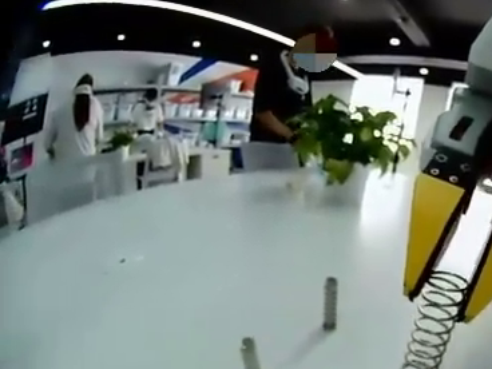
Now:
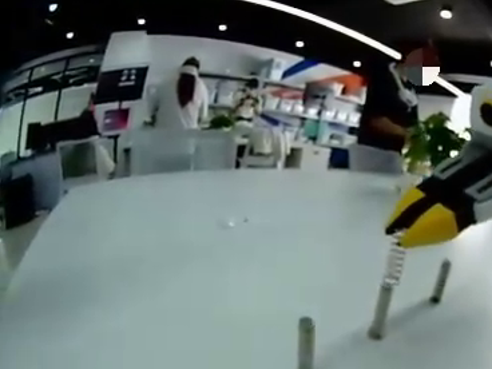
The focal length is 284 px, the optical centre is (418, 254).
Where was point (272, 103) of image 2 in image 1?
[171, 111]
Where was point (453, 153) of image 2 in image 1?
[348, 136]
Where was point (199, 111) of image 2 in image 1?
[96, 133]
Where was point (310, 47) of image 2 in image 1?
[207, 46]
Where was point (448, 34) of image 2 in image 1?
[346, 16]
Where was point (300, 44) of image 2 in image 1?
[196, 44]
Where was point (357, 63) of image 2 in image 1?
[254, 56]
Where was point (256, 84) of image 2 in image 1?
[154, 93]
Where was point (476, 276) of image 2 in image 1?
[380, 278]
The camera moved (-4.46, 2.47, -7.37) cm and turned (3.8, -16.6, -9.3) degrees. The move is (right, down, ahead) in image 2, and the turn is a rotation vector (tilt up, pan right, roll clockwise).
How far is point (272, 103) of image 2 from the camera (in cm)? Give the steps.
Same point in image 1: (171, 111)
Lens distortion: too large to triangulate
Depth ≈ 364.4 cm
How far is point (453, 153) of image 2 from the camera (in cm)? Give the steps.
Same point in image 1: (348, 136)
Lens distortion: too large to triangulate
Depth ≈ 85.3 cm
